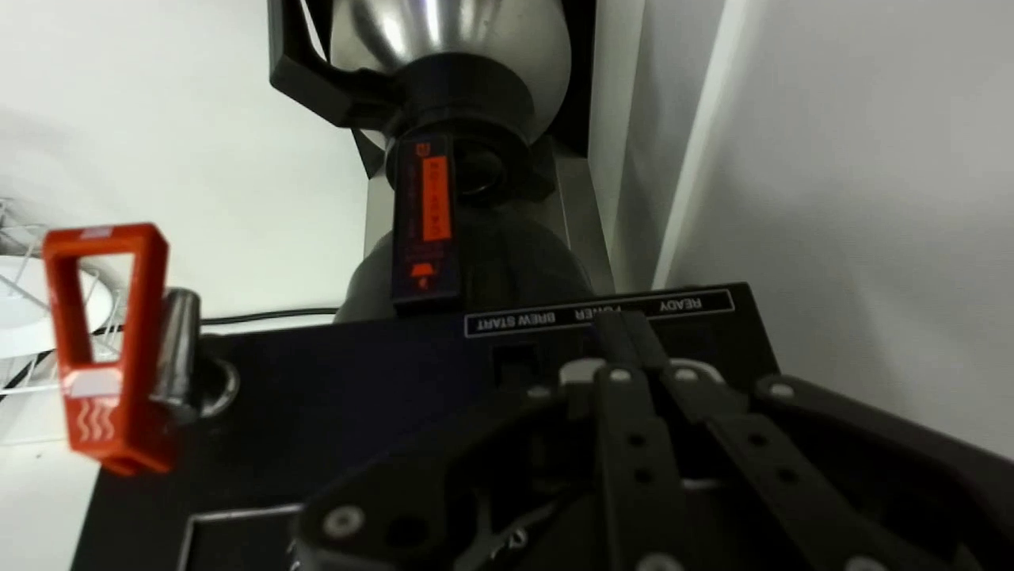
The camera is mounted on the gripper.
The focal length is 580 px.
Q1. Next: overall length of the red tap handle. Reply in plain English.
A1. Along its longest axis, the red tap handle measures 6.3 cm.

